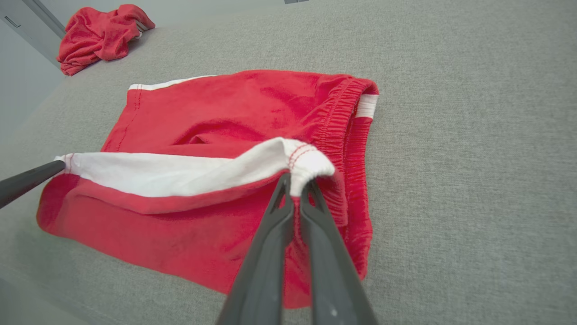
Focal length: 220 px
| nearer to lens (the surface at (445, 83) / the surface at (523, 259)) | the surface at (523, 259) |
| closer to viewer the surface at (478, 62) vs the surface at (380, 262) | the surface at (380, 262) |
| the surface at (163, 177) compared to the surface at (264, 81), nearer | the surface at (163, 177) |
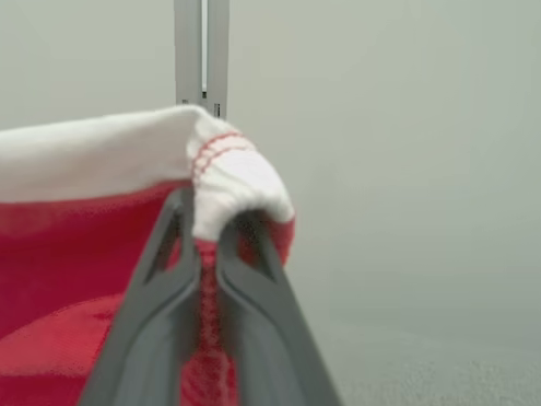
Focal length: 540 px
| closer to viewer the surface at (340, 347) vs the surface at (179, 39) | the surface at (340, 347) |
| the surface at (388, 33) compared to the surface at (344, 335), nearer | the surface at (344, 335) |
